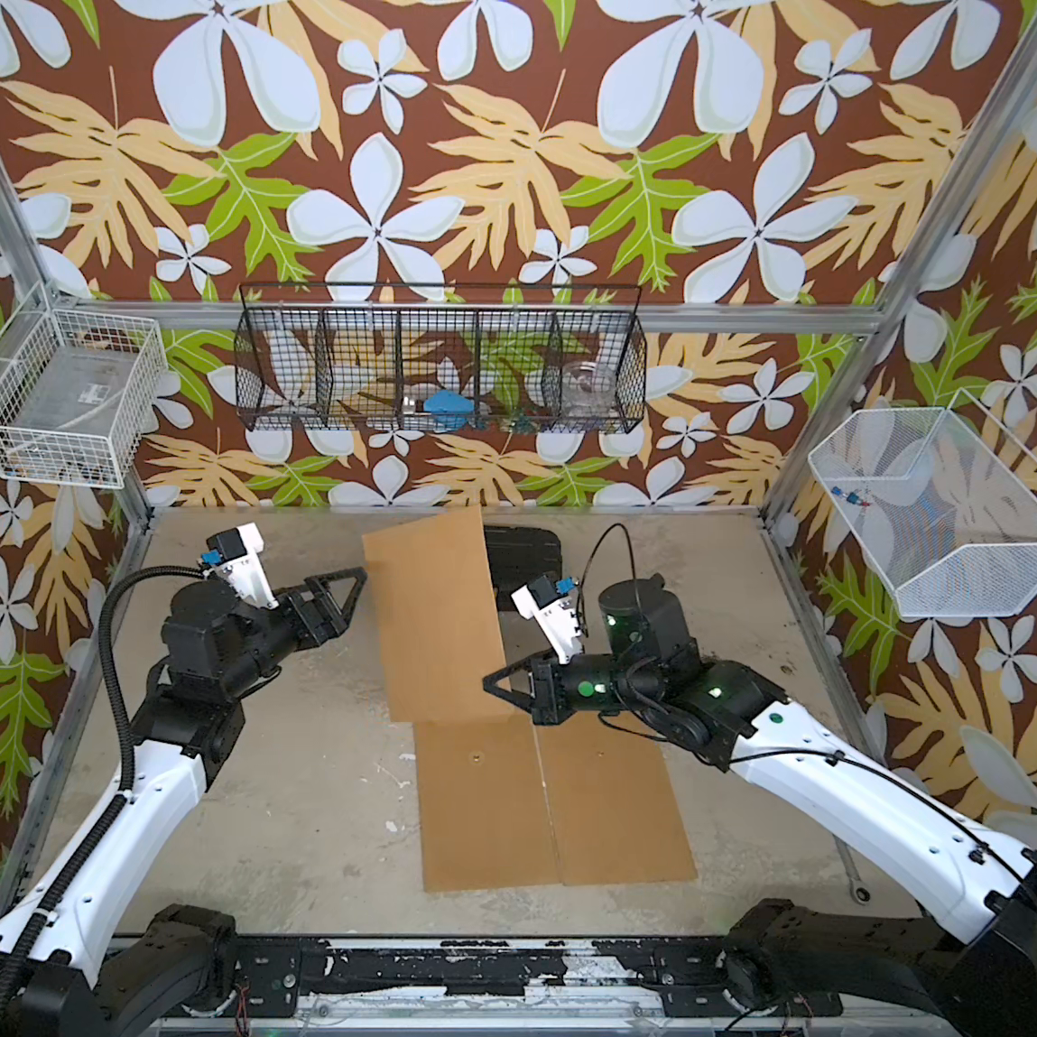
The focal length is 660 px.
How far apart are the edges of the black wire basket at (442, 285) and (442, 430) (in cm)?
21.1
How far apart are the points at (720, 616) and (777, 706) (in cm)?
59.4
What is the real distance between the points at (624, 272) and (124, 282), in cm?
69.9
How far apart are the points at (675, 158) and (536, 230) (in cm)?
17.9
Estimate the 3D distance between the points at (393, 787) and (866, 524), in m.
0.82
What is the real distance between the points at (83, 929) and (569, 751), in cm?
66.7
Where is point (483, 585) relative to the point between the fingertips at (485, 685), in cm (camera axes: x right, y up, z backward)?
-0.3, 11.1, 0.8
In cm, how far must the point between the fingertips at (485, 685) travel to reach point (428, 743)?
25.2
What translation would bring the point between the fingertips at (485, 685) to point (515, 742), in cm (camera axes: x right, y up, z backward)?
6.4, -11.7, -21.7
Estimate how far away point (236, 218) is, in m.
0.86
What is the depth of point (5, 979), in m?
0.39
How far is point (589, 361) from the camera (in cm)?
96.6
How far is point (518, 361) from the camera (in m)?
0.99
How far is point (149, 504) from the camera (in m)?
1.26
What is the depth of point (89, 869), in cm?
45.5
